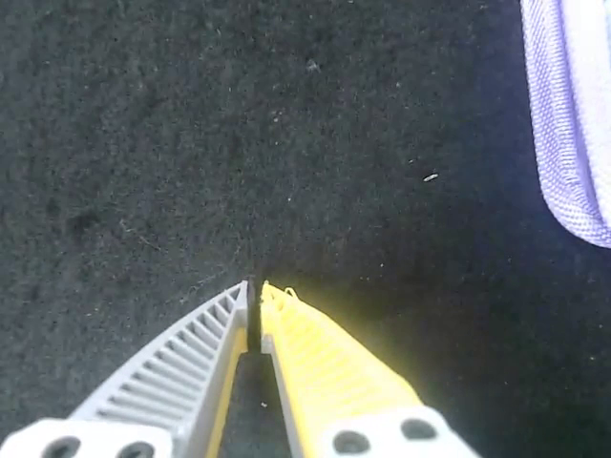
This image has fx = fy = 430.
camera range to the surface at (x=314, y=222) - 6in.
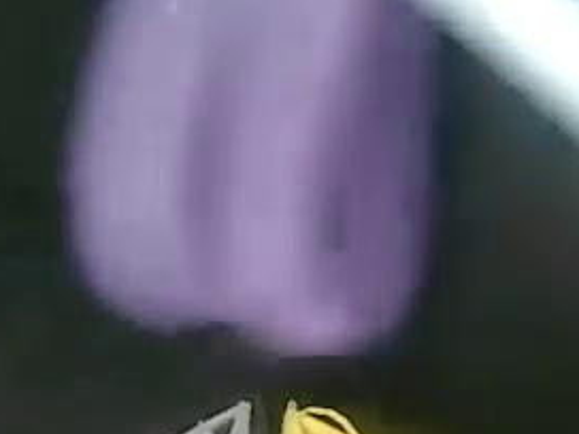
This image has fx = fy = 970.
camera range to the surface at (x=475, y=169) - 5in.
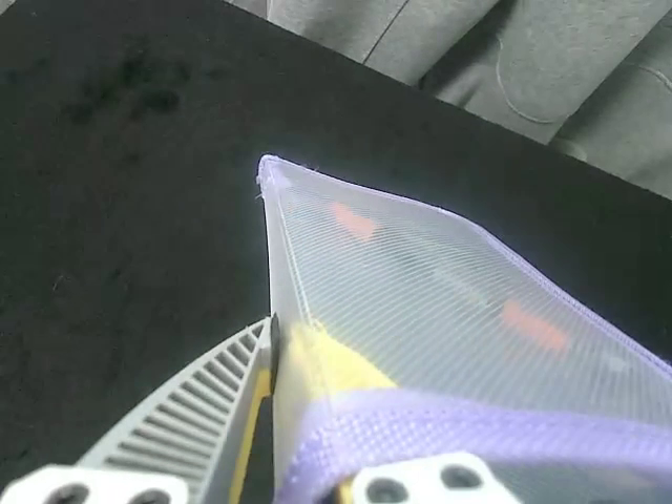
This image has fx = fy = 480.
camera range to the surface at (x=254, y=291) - 13in.
